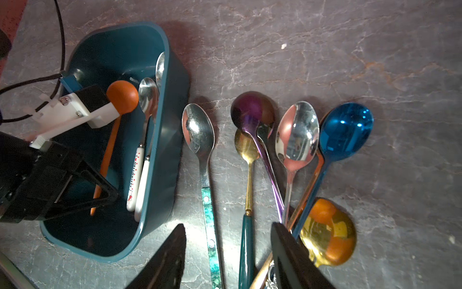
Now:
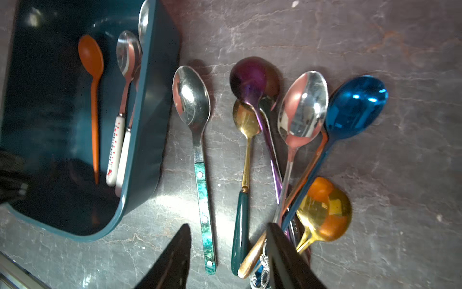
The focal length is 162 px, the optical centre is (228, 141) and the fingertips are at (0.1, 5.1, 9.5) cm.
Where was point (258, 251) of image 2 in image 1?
[264, 277]
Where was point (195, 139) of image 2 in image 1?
[202, 166]
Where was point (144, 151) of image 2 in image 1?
[160, 175]
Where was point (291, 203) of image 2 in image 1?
[294, 224]
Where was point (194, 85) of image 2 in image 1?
[200, 118]
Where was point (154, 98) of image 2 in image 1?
[169, 130]
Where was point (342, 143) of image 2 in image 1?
[338, 164]
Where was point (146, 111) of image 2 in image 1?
[163, 141]
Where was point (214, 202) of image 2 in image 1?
[220, 226]
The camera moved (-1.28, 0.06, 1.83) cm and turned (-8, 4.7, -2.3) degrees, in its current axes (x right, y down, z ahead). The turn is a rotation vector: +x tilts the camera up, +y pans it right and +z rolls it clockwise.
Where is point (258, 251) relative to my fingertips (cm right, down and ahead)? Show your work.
Same point in image 1: (264, 277)
Lens distortion: small
With the camera's turn undone = (264, 277) rotated by (8, -4.7, 2.3) degrees = (243, 242)
Parallax in x = 243 - 258 = -15 px
Pixels from centre = 243 - 228 = 15 px
Depth = (focal length · move right - pixels from centre · move ahead) / parallax = (162 · (-1.28) - 15 · 1.83) / (-15) = (-207.36 - 27.45) / (-15) = -234.81 / (-15) = 15.7 cm
Right of the camera ≈ 3.0 cm
Down from the camera ≈ 10.0 cm
Offset = (right, down, depth) - fingertips = (3.0, 10.0, 15.7) - (0.1, 5.1, 9.5) = (2.9, 4.9, 6.2) cm
Between the fingers? no
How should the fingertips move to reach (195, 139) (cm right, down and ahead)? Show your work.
Same point in image 1: (202, 166)
Lens distortion: small
With the camera's turn undone = (202, 166) rotated by (8, -4.7, 2.3) degrees = (188, 142)
Parallax in x = 188 - 195 = -7 px, too small to triangulate
Depth by eye ≈ 18.6 cm
Right of the camera = (x - centre x) · depth / focal length = (195 - 228) · 18.6 / 162 = -3.8 cm
Down from the camera = (y - centre y) · depth / focal length = (139 - 141) · 18.6 / 162 = -0.2 cm
Offset = (right, down, depth) - fingertips = (-3.8, -0.2, 18.6) - (0.1, 5.1, 9.5) = (-3.9, -5.3, 9.1) cm
Between the fingers? no
